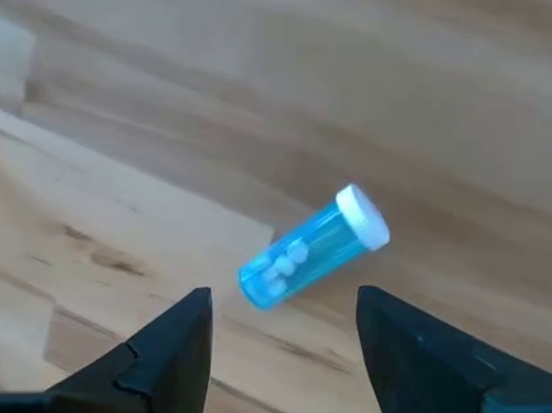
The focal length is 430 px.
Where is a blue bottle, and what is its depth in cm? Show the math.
Position in the image: (311, 249)
Endpoints: (295, 227), (327, 275)
Span in the image = √((327 - 295)² + (275 - 227)²) = 58 px
Actual span ≈ 2.4 cm
Distance = focal length · actual span / span in the image = 430 · 2.4 / 58 = 17.8 cm
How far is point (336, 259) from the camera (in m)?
0.173
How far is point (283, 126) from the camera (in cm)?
18.2
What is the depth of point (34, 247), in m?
0.233
